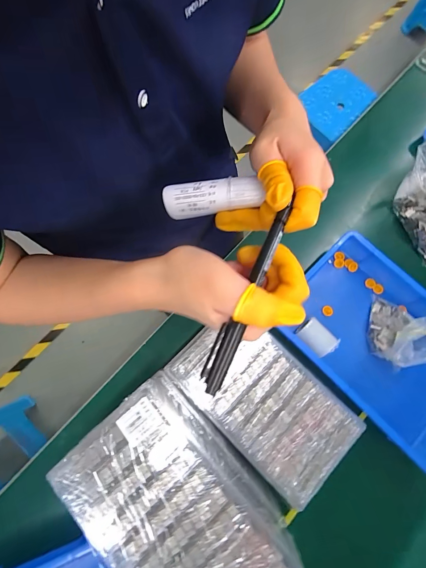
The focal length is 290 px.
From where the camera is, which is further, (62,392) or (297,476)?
(62,392)

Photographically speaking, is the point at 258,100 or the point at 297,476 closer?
the point at 258,100

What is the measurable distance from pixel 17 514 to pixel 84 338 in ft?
2.621

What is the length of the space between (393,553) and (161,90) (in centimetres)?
72.1

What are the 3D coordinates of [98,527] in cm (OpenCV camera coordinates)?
(-13.8, 29.3, 34.6)

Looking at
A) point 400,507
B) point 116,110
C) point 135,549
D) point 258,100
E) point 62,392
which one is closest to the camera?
point 116,110

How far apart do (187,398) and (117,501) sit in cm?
15.9

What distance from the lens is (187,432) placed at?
384 mm

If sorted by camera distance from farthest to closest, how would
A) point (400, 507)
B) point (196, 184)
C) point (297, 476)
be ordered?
1. point (400, 507)
2. point (297, 476)
3. point (196, 184)

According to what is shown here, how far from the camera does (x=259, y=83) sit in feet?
0.973

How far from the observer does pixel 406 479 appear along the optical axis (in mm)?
510

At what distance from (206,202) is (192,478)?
1.103ft

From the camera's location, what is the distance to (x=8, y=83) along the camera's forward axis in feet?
0.495

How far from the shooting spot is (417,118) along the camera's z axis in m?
0.727

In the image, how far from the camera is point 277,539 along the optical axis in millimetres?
360

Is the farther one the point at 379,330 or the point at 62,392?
the point at 62,392

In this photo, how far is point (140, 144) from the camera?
0.755 feet

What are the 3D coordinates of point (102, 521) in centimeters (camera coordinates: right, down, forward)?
(-13.3, 28.7, 34.7)

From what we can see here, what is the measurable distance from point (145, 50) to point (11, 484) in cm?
67.6

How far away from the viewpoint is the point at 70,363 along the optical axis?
122.5 centimetres

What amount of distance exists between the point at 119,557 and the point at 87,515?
0.195 feet

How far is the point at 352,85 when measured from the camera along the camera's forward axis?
109.9 cm

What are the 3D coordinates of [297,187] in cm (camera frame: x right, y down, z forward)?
(5.7, -6.6, 19.6)
